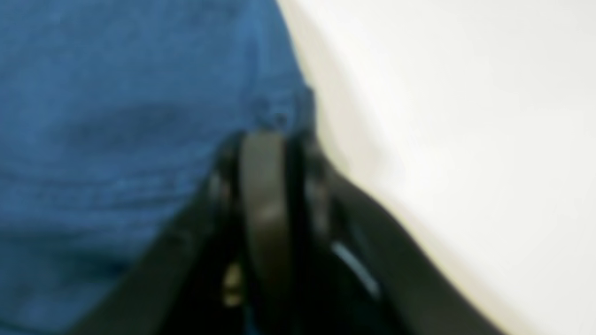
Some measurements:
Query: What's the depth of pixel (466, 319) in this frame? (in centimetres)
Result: ~6.5 centimetres
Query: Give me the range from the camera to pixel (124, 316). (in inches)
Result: ~2.6 inches
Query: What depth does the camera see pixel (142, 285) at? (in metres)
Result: ~0.072 metres
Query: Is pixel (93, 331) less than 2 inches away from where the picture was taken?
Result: no
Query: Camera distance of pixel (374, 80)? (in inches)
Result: ~5.5 inches
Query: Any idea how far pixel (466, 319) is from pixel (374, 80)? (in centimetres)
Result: ~8.8 centimetres
